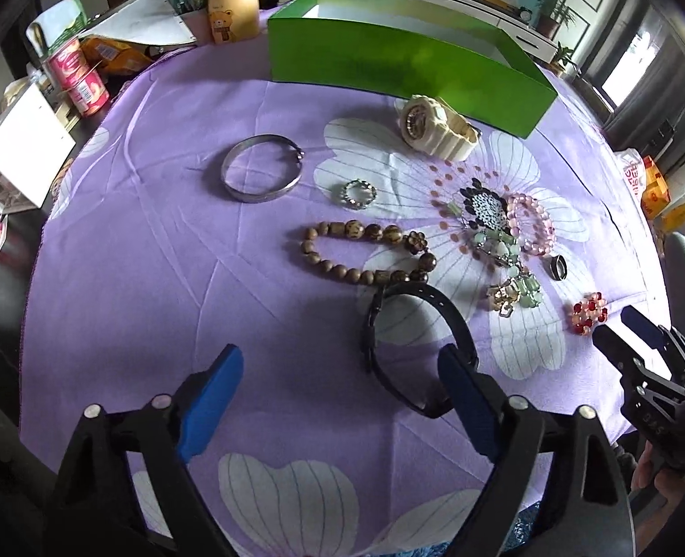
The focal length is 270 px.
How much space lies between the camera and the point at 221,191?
0.549 ft

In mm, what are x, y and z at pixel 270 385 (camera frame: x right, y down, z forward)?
(-38, 57, 134)

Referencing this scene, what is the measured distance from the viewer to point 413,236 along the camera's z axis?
16.1 centimetres

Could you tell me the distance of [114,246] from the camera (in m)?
0.147

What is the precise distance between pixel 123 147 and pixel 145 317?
0.588 ft

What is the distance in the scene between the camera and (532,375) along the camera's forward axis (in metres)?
0.146

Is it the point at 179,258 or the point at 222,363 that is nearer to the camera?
the point at 222,363

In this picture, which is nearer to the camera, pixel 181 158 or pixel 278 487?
pixel 278 487

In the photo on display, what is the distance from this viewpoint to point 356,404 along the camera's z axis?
0.134 meters

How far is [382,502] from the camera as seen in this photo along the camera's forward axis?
4.50 inches

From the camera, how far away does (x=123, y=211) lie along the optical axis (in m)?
0.156

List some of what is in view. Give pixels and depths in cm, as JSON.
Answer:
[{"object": "open green box", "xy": [406, 66], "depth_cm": 18.1}, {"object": "cream plastic watch", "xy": [437, 123], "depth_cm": 16.1}, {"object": "black strap watch", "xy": [411, 341], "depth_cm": 14.8}]

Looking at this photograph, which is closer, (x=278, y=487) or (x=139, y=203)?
(x=278, y=487)

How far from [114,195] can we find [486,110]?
34.8 cm

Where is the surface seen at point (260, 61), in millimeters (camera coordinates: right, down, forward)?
(-92, -246, 228)

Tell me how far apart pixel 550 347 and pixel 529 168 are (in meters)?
0.172

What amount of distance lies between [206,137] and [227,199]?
2.88 inches

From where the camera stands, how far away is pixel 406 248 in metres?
0.165
